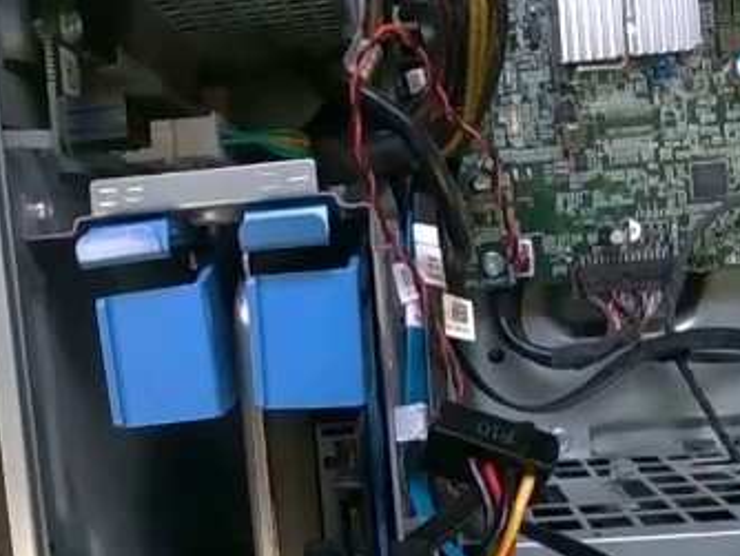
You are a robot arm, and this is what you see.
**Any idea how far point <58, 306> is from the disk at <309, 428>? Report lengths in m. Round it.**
Around 0.06 metres.

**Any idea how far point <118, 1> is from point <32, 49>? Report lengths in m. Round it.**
Around 0.03 metres.

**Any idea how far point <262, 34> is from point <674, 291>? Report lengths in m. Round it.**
Around 0.16 metres.

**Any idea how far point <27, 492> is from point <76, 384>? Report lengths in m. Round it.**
Around 0.03 metres.

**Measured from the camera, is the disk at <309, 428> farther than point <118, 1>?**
No.

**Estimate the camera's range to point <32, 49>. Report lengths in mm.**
183 millimetres, roughly.

